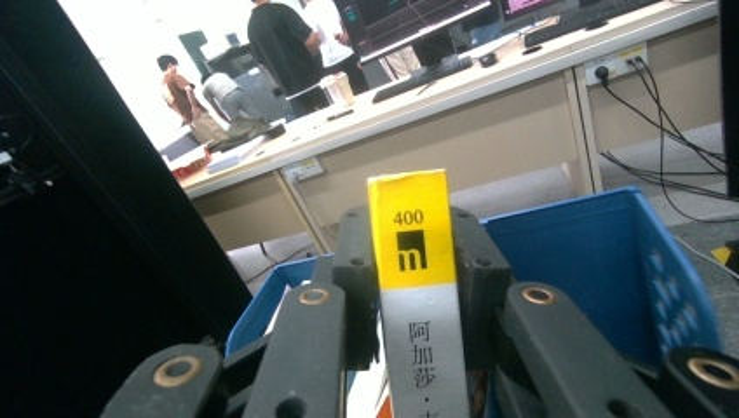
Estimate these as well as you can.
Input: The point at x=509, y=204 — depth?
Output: Approximately 187.0cm
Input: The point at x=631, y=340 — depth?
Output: Approximately 25.6cm
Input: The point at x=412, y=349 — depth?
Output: Approximately 8.3cm
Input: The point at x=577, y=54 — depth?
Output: Approximately 116.7cm
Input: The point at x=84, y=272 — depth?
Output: Approximately 130.6cm
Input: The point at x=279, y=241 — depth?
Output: Approximately 267.3cm
